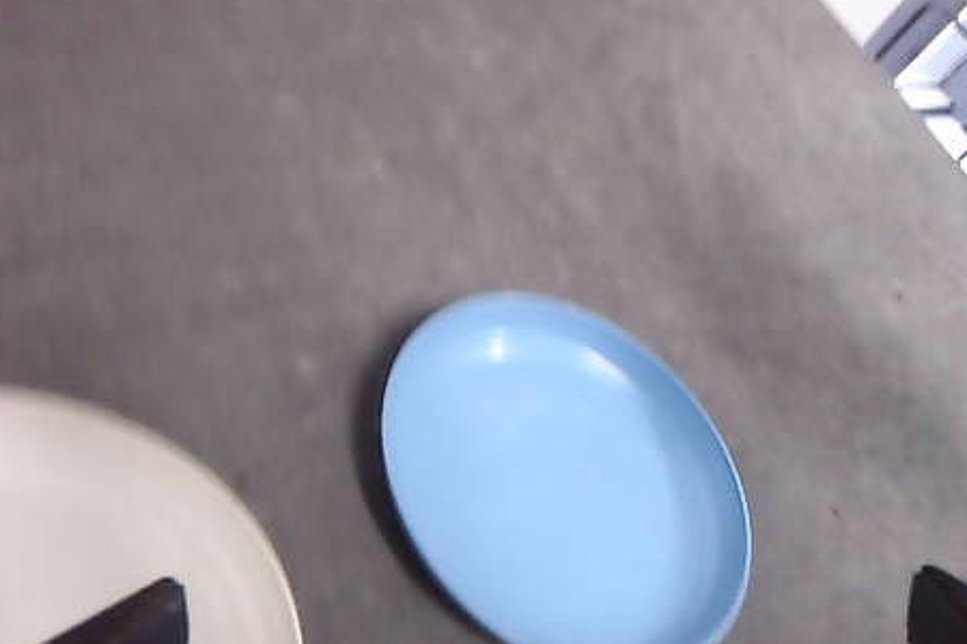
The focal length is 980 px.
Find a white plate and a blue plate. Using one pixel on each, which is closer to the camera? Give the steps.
White plate: at (11, 509), depth ≈ 34.3 cm
Blue plate: at (567, 487), depth ≈ 47.1 cm
Compare the depths: 34.3 < 47.1
Answer: white plate
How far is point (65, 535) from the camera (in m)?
0.347
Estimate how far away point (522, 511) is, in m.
0.449
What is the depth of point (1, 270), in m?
0.393
